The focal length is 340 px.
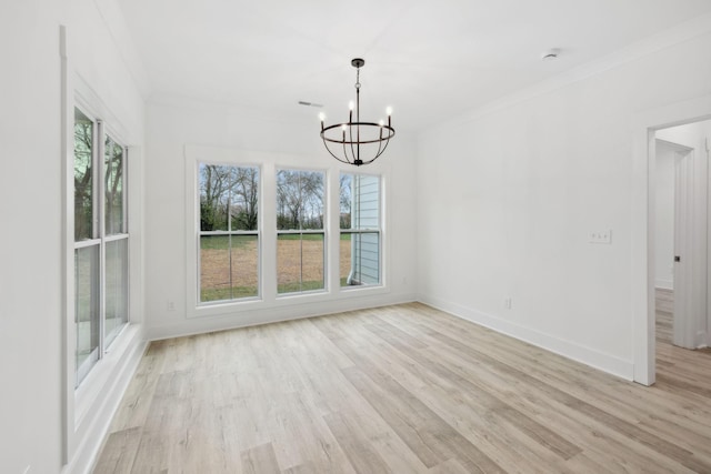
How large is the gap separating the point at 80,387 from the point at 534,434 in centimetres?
293

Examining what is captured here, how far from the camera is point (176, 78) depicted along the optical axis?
343cm

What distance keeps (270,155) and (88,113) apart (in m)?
2.30

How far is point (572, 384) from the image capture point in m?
2.81

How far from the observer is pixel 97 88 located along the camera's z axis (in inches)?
82.6

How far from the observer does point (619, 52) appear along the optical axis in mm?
2898

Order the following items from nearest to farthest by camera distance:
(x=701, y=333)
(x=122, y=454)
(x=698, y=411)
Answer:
(x=122, y=454) → (x=698, y=411) → (x=701, y=333)

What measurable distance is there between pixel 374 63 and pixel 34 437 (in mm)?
3338

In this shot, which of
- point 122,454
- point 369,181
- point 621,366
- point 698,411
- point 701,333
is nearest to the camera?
point 122,454

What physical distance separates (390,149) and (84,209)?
13.4ft

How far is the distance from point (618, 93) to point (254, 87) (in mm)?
3524

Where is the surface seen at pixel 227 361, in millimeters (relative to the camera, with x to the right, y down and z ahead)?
(-1273, 1234, 3326)

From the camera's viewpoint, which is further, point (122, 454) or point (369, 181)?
point (369, 181)

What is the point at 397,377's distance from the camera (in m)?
2.96

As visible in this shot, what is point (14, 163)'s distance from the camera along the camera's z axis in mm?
1201

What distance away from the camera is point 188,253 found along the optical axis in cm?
406

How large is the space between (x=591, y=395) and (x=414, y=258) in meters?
3.26

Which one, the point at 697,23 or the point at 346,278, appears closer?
the point at 697,23

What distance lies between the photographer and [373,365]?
3219 millimetres

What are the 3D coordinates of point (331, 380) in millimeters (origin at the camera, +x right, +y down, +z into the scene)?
(-209, 1253, 2932)

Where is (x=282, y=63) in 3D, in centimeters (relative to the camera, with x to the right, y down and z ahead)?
(-68, -162, 314)

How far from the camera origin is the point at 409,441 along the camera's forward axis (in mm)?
2105
